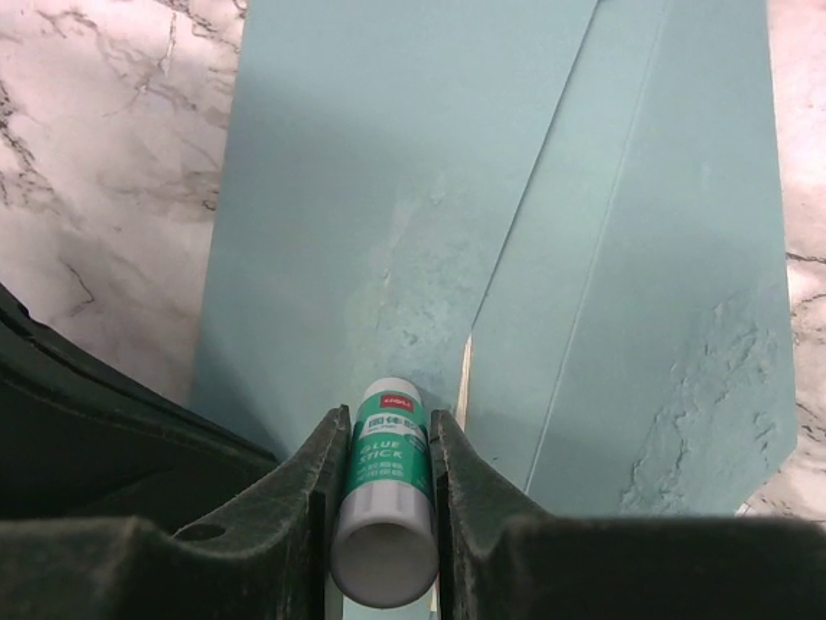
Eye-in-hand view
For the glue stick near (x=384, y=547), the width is 17 millimeters.
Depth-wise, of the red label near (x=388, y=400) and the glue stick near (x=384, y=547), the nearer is the glue stick.
